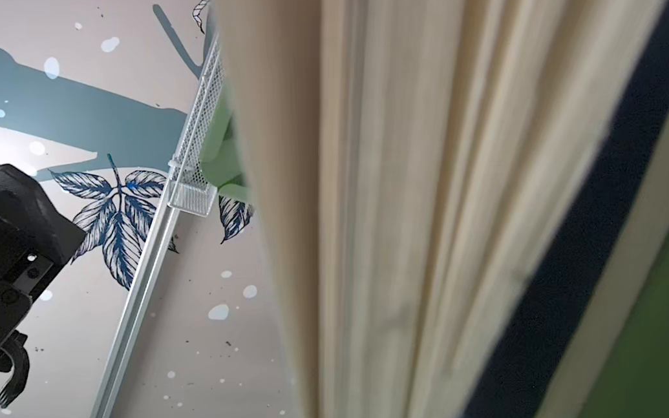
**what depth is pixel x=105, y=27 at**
Roughly 57.1 centimetres.

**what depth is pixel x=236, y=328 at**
Roughly 77.3 centimetres.

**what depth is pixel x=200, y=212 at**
Roughly 62.7 centimetres.

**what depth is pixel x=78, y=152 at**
Roughly 61.9 centimetres.

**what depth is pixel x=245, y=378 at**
Roughly 81.5 centimetres.

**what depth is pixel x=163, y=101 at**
Roughly 61.9 centimetres.

